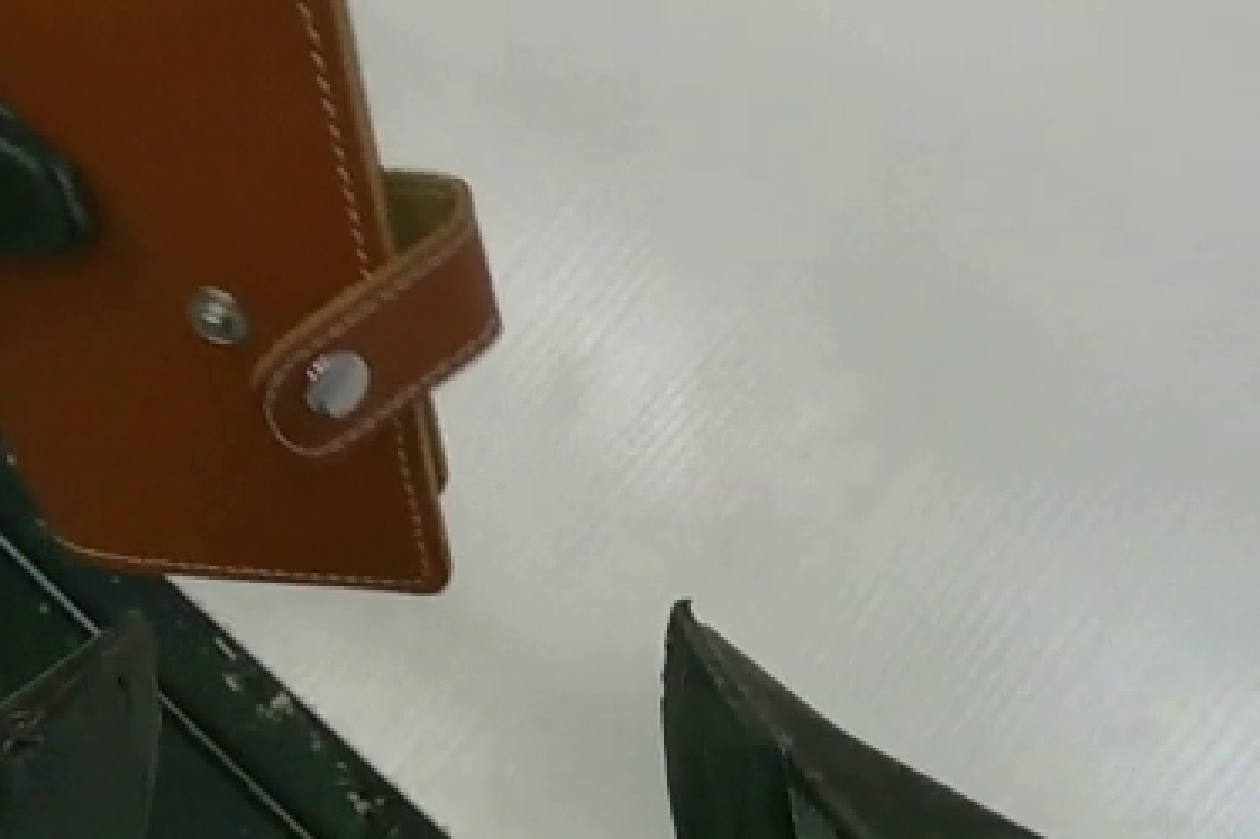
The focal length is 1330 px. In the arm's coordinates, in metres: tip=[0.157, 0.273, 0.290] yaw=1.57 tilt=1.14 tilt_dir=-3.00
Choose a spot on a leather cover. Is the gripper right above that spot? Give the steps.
Leather cover: pixel (170, 35)
Spot straight below the gripper: (697, 759)
Gap right in the image ≈ -0.023 m
Gap up in the image ≈ 0.073 m
Image right, in the arm's axes = (cos(yaw), sin(yaw)) = (cos(1.57), sin(1.57)) = (0.001, 1.000)
Image up, in the arm's axes = (-sin(yaw), cos(yaw)) = (-1.000, 0.001)
Move = gap right × image right + gap up × image up = -0.023 × (0.001, 1.000) + 0.073 × (-1.000, 0.001) = (-0.073, -0.023) m
Goal = tip + move = (0.157, 0.273) + (-0.073, -0.023) = (0.084, 0.250) m
Distance to move = √((-0.073)² + (-0.023)²) = 0.077 m
Lined up (within 0.02 m)? 0.077 ≥ 0.02, so no
